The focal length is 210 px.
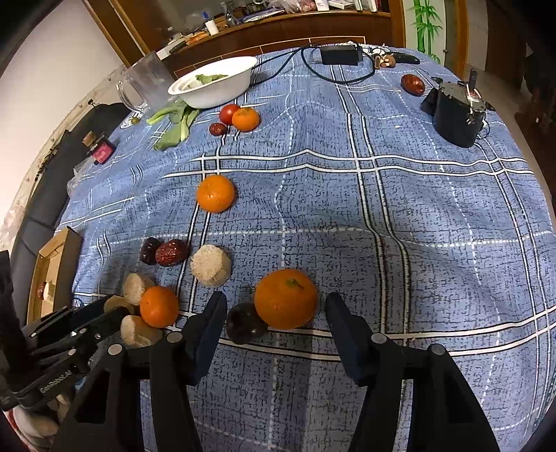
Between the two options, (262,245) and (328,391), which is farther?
(262,245)

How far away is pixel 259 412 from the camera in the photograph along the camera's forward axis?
105 millimetres

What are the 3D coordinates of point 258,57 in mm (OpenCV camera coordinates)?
(-40, -435, 371)

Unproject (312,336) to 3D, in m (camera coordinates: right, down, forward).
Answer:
(0.023, 0.059, 0.120)

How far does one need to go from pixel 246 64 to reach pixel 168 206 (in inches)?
10.44

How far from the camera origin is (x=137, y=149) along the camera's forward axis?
1.034ft

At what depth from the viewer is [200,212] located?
0.634ft

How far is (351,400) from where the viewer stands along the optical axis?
96 millimetres

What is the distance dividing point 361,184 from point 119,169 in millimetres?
402

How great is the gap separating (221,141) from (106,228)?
0.593 ft

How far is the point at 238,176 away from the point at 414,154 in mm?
168

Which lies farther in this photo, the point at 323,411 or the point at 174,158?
the point at 174,158

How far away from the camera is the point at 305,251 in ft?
0.48

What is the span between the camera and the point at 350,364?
2.62 inches

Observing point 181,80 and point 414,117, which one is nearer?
point 414,117

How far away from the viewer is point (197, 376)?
61mm

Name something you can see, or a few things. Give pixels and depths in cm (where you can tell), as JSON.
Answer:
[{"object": "dark plum-like fruit", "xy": [244, 323], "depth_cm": 11.7}, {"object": "white bowl", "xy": [215, 86], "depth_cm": 23.3}, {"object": "large mandarin", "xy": [285, 298], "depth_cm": 10.8}, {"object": "dark canister", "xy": [455, 115]}]

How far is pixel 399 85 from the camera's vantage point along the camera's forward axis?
8.20 inches
